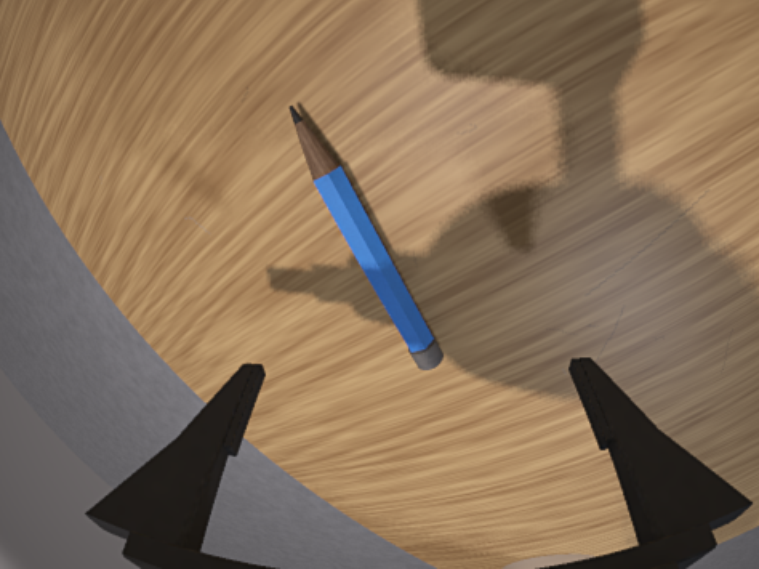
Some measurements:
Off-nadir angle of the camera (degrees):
35
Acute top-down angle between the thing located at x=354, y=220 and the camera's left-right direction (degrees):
62
